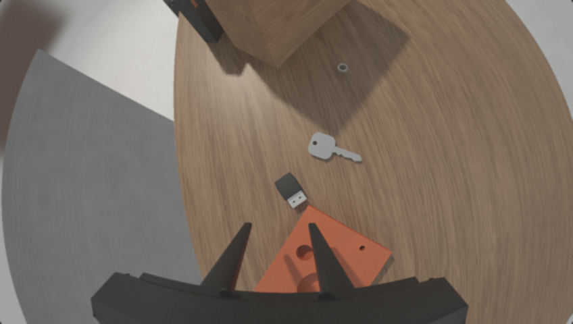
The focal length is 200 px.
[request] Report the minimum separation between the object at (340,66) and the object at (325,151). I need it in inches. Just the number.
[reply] 2.6
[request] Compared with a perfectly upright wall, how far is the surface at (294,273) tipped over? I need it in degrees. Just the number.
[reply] 90
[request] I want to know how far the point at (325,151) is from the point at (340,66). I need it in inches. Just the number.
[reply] 3.5
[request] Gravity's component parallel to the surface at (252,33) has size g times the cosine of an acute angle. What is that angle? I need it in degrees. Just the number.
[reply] 0
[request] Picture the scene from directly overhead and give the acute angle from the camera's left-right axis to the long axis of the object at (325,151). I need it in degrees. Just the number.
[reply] 22
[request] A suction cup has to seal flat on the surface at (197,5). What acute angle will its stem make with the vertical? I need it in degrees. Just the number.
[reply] 90
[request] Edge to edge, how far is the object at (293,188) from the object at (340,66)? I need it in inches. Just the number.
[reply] 4.3
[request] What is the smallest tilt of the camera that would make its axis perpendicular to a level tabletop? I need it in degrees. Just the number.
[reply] 14
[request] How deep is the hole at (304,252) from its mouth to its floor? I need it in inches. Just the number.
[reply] 0.4
